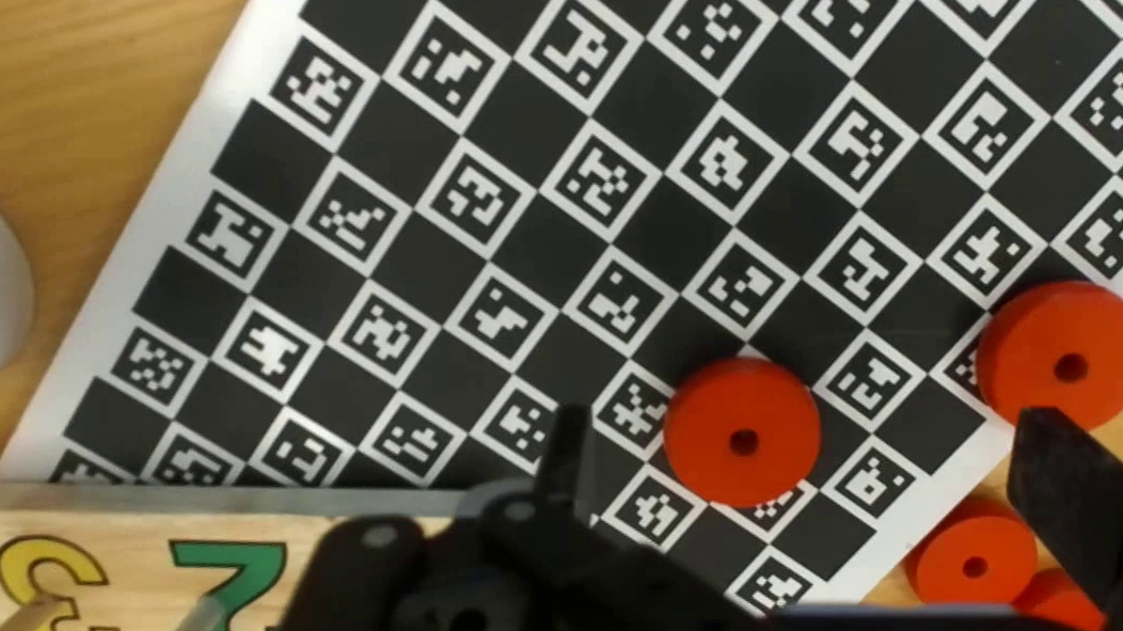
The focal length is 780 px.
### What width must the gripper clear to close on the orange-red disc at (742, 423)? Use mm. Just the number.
36

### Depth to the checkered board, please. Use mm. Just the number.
172

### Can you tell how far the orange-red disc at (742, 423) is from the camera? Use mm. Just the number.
182

